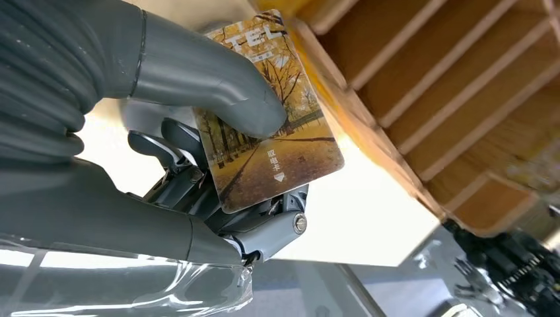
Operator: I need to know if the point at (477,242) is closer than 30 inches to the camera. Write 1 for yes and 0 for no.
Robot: 0
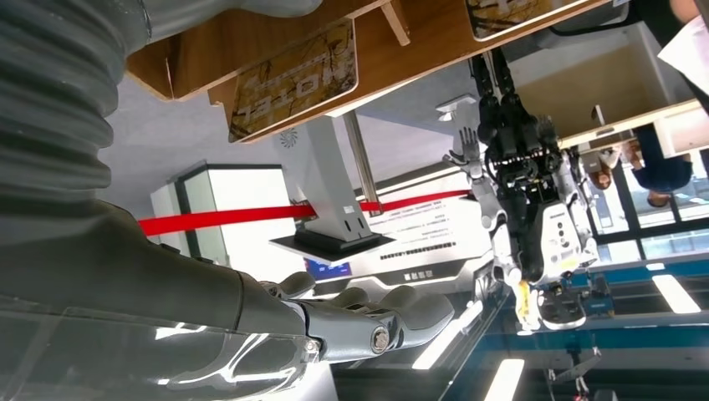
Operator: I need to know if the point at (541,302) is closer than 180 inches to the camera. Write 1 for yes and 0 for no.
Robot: 1
